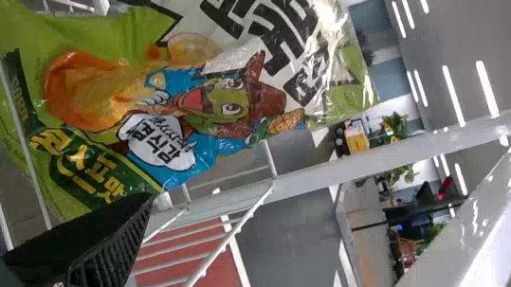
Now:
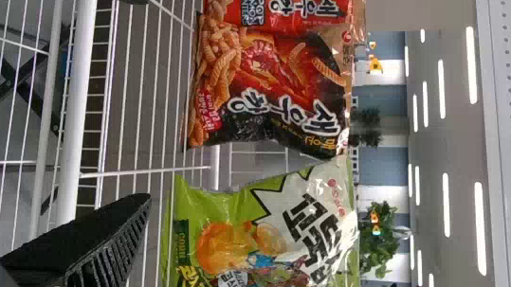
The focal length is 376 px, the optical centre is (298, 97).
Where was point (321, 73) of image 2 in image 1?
out of view
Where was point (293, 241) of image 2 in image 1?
[232, 38]
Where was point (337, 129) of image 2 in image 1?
out of view
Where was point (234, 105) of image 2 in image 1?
out of view
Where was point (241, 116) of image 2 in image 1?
out of view
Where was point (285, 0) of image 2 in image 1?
out of view
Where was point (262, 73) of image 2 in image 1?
out of view
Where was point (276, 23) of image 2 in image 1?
out of view
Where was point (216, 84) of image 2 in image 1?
out of view
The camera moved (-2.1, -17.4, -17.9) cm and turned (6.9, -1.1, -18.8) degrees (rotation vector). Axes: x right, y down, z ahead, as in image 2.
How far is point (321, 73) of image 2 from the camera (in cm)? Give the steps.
Match in image 1: out of view, so can't triangulate
Depth by eye ~ 42.8 cm
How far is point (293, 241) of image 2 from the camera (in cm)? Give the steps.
Match in image 1: (232, 38)
Lens distortion: small
Corrected for the turn = (232, 38) rotated by (-6.9, 1.1, 18.8) degrees = (255, 66)
Parallax in y = 66 - 241 = -175 px
Pixels from centre = 66 - 97 = -31 px
Depth = (focal length * move down - pixels from centre * move ahead) / parallax = (376 * (-17.4) - (-31) * (-17.9)) / (-175) = (-6542.4 - 554.9) / (-175) = -7097.3 / (-175) = 40.6 cm
